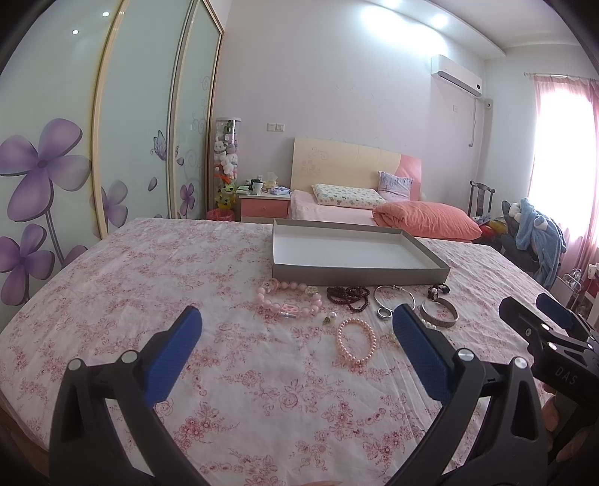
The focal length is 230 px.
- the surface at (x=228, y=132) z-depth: 1.90 m.
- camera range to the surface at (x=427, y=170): 2.36 m.
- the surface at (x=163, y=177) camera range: 1.30 m.
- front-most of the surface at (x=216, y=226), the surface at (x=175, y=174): The surface at (x=216, y=226).
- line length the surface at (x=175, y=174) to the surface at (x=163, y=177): 0.15 m.
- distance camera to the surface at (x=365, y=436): 0.13 m.
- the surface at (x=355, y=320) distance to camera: 0.27 m.
